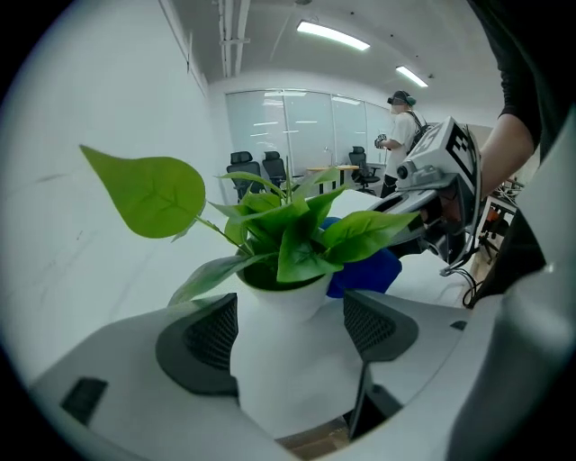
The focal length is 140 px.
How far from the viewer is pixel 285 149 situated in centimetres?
228.0

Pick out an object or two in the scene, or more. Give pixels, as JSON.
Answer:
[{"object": "blue cloth", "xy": [364, 271]}, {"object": "white pot", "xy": [286, 302]}]

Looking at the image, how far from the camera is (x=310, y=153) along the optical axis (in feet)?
8.006

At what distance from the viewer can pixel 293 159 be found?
240.1cm

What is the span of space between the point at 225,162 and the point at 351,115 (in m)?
2.788

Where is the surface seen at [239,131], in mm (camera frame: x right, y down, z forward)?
(-827, -1616, 1898)

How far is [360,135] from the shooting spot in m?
2.558

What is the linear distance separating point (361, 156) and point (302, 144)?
4.635 ft

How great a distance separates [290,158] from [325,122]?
3.442ft

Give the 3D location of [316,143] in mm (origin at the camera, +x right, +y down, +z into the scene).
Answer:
(522, -1681, 2384)

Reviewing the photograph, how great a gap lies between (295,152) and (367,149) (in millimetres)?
1899

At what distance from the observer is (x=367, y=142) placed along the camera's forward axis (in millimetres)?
2697

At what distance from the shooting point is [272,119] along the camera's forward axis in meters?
1.971

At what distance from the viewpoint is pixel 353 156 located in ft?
8.556

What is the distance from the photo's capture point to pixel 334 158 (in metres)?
2.618
